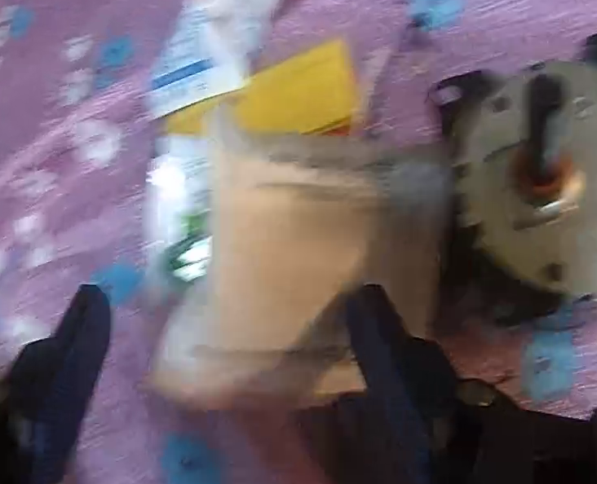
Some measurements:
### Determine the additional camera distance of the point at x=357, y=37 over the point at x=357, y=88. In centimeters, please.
3.3 centimetres.

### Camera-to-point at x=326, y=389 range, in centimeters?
13.1 centimetres.

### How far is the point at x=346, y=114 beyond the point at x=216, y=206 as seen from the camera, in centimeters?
4.8 centimetres.

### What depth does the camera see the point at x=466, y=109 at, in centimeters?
11.2 centimetres.

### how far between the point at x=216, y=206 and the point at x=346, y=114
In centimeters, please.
6.7 centimetres.

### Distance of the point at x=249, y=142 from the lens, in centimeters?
10.9 centimetres.

